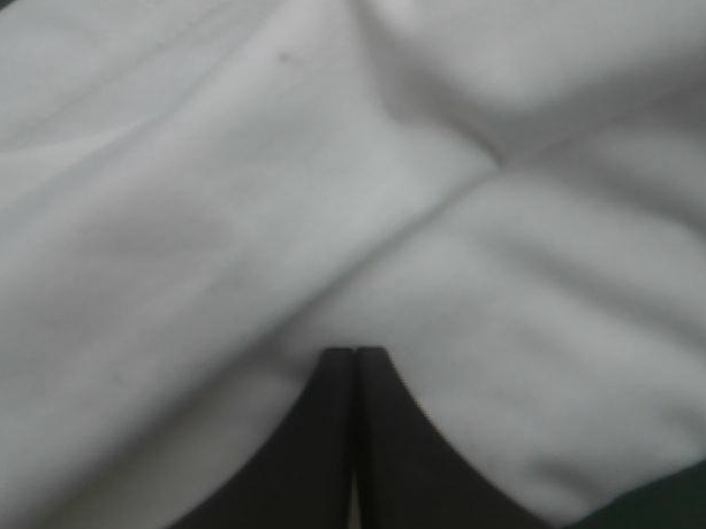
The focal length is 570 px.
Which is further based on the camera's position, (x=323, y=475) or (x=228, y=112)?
(x=228, y=112)

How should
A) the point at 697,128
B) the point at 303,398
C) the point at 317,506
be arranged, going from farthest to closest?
1. the point at 697,128
2. the point at 303,398
3. the point at 317,506

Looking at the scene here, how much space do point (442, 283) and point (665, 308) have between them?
0.052 metres

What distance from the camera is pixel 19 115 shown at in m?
0.114

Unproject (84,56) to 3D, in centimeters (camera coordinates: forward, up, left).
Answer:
(11.5, 4.2, 5.4)

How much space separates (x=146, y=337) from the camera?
0.365ft

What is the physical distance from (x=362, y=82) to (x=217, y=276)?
4.9 centimetres

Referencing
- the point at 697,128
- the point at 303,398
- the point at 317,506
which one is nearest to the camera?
the point at 317,506

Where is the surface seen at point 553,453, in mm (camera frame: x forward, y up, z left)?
(126, -41, -43)

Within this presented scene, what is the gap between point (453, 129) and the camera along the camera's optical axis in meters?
0.119

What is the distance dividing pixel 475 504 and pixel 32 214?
9.3cm

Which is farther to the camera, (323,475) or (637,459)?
(637,459)

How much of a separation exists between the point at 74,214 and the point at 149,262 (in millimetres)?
16

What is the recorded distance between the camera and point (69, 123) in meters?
0.114

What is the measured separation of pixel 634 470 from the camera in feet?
0.430

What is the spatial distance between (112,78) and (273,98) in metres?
0.033

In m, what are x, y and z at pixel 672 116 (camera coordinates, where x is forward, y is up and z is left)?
(0.129, 0.034, -0.072)

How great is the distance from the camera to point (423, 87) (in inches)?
4.60

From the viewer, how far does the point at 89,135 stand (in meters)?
0.114

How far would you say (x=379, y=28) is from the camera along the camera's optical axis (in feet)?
0.377

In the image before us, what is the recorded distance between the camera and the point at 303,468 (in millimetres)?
76

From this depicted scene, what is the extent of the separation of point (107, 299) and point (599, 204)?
10.6cm
